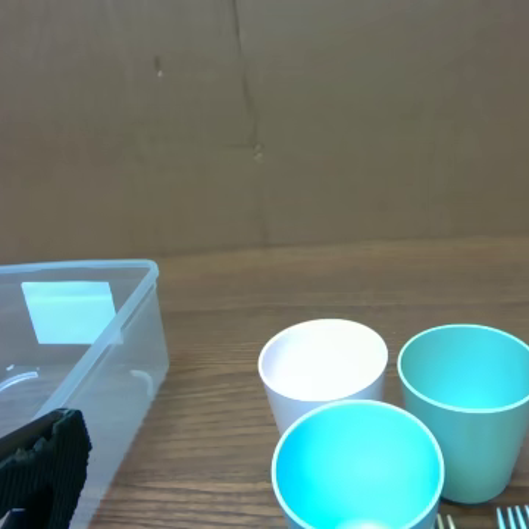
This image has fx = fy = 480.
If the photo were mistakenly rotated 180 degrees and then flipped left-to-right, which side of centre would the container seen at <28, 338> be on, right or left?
left
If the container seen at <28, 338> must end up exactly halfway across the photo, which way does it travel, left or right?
right
